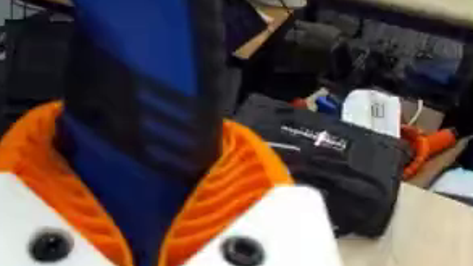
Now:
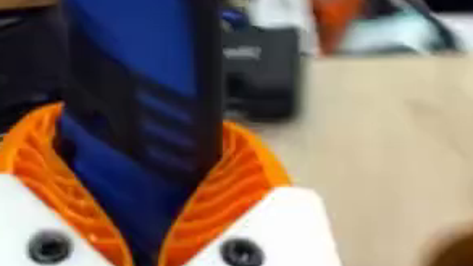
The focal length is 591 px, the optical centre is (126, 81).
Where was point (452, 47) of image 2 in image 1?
out of view
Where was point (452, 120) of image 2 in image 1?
out of view
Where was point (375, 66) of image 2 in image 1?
out of view
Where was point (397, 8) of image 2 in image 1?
out of view
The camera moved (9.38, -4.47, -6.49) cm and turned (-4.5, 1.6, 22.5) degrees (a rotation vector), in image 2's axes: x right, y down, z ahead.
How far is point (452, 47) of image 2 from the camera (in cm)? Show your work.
Match in image 1: out of view, so can't triangulate
Depth by eye ≈ 92.3 cm
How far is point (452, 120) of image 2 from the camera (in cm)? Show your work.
Match in image 1: out of view, so can't triangulate
Depth by eye ≈ 73.5 cm
